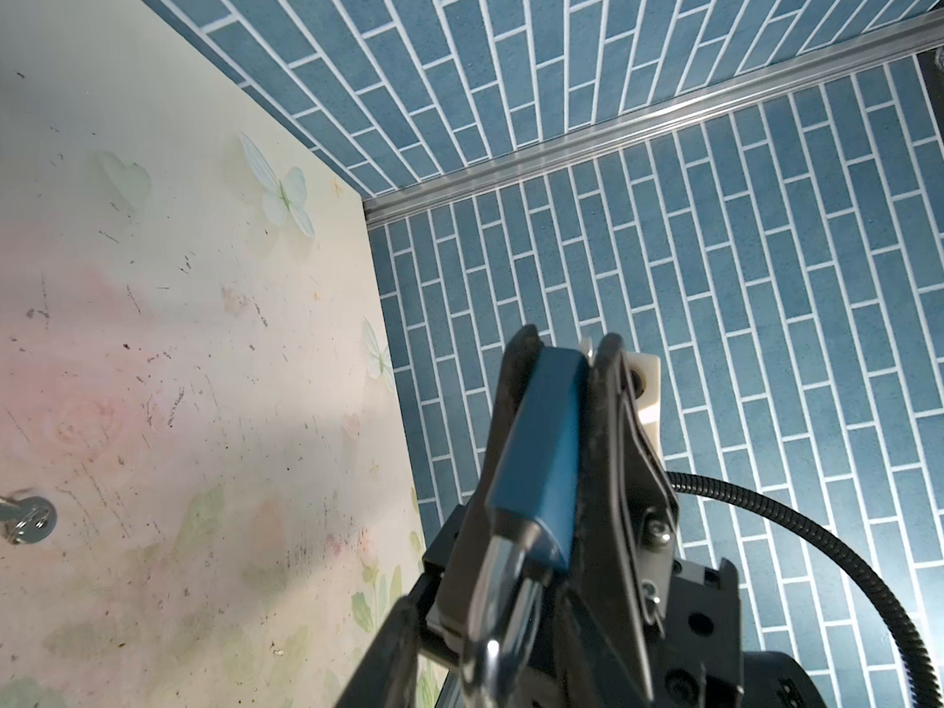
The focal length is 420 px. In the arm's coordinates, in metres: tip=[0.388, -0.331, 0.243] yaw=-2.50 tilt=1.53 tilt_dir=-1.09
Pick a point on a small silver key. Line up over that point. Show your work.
Small silver key: pixel (29, 514)
Spot straight below the gripper: (481, 612)
Gap right in the picture ~ 0.010 m (as if seen from straight overhead; perspective puts the point's pixel left of the landing spot)
Gap up in the picture ~ 0.079 m
Picture right, in the arm's axes = (cos(yaw), sin(yaw)) = (cos(-2.50), sin(-2.50)) = (-0.801, -0.598)
Picture up, in the arm's axes = (-sin(yaw), cos(yaw)) = (0.598, -0.801)
Move = gap right * picture right + gap up * picture up = 0.010 * (-0.801, -0.598) + 0.079 * (0.598, -0.801) = (0.039, -0.069) m
Goal = tip + move = (0.388, -0.331) + (0.039, -0.069) = (0.427, -0.400) m
Length of the move = sqrt(0.039**2 + (-0.069)**2) = 0.079 m
Lined up before the move (within 0.02 m)? 0.079 >= 0.02, so no
